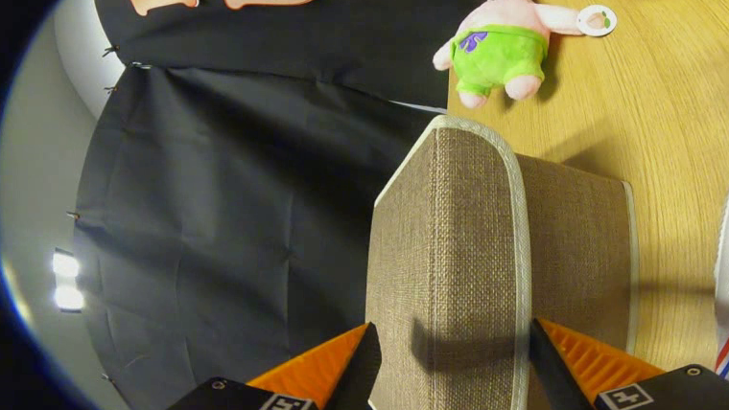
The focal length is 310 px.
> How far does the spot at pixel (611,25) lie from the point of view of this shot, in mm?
Around 191 mm.
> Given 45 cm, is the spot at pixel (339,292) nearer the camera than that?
no
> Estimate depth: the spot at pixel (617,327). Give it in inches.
Around 6.5 in.
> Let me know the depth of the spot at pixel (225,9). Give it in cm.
About 70.3 cm from the camera.
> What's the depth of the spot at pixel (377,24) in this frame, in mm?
The depth is 758 mm.
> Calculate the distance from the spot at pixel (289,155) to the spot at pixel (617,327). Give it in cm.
Around 100.4 cm, point to point.
